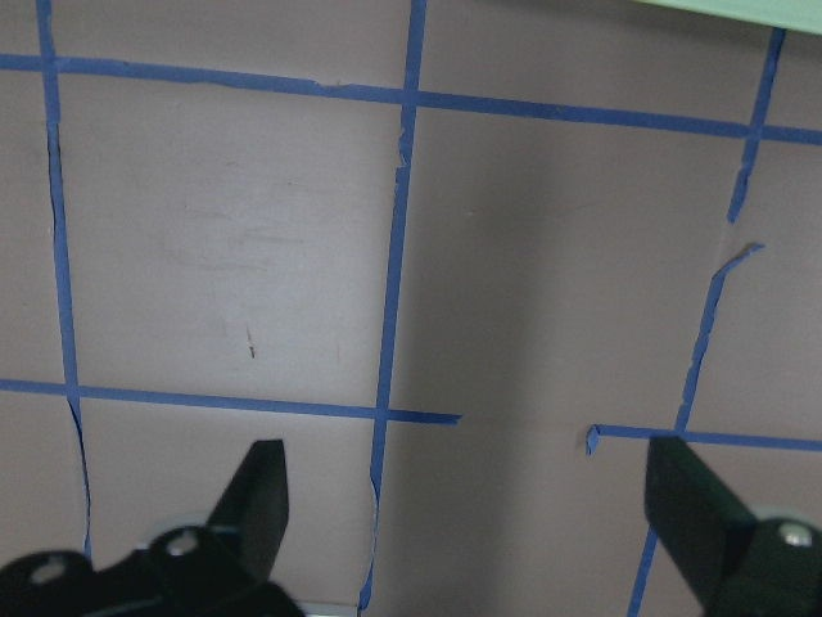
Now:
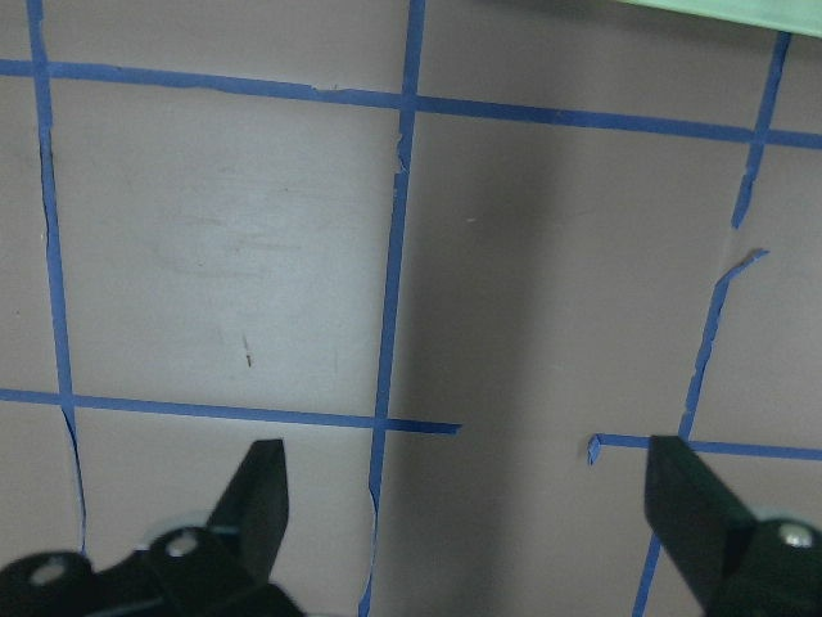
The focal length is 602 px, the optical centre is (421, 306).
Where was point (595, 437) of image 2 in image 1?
[593, 428]
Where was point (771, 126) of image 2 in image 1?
[766, 122]
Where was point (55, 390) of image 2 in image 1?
[61, 380]
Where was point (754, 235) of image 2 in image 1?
[750, 230]
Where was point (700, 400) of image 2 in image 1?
[697, 392]
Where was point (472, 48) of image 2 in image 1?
[472, 44]
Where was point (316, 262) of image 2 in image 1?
[319, 255]
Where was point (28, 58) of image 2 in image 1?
[37, 53]
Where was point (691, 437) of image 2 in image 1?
[688, 428]
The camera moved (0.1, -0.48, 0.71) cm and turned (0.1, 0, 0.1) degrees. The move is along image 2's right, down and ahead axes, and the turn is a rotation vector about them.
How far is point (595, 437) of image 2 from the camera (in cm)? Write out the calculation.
In image 1: (593, 428)
Lens distortion: small
Corrected for the turn = (593, 428) rotated by (-0.1, 0, -0.1) degrees = (593, 429)
Parallax in y = 429 − 437 = -8 px, too small to triangulate
Estimated depth ≈ 47.6 cm
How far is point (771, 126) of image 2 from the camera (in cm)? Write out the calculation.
In image 1: (766, 122)
Lens distortion: small
Corrected for the turn = (766, 122) rotated by (-0.1, 0, -0.1) degrees = (765, 123)
Parallax in x = 765 − 771 = -6 px, too small to triangulate
Estimated depth ≈ 40.4 cm
